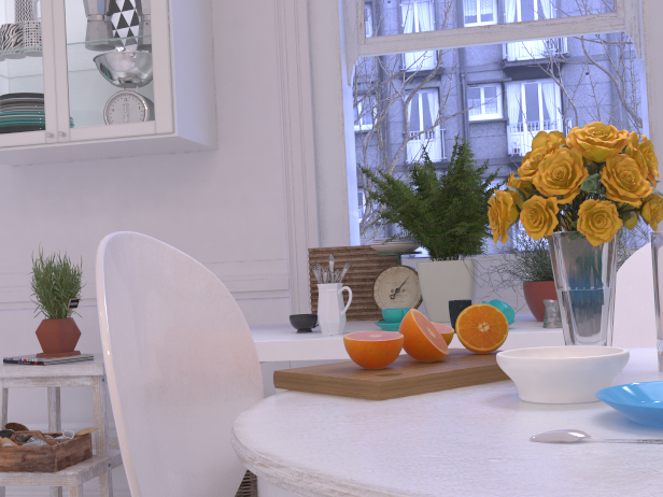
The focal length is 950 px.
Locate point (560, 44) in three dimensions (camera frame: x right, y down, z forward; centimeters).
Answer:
(154, -138, 643)

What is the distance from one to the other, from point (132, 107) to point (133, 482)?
7.67ft

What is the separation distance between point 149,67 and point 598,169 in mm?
2083

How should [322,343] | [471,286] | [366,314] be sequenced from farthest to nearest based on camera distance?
[366,314] → [471,286] → [322,343]

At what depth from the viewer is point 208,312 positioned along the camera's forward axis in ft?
4.06

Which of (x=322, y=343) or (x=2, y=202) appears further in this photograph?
(x=2, y=202)

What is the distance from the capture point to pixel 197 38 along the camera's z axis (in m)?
3.28

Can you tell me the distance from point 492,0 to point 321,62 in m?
0.64

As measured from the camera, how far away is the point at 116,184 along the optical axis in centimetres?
351

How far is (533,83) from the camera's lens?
6466mm

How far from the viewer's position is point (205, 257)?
3433 millimetres

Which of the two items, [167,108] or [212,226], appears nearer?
[167,108]

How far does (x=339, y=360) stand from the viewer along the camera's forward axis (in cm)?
332

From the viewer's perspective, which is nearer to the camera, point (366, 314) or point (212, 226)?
point (366, 314)

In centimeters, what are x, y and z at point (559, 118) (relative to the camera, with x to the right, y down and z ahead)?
(153, -87, 643)

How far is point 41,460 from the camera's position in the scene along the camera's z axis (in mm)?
2691

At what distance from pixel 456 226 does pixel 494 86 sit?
4101 mm

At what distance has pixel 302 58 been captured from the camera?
3362 mm

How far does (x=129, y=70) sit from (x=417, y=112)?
3.79 m

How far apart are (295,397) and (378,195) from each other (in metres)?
1.59

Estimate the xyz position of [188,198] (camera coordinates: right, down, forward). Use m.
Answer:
(-0.52, -0.18, 3.45)

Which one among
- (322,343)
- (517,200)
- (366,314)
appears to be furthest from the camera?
(366,314)

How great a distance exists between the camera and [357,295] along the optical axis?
9.81ft
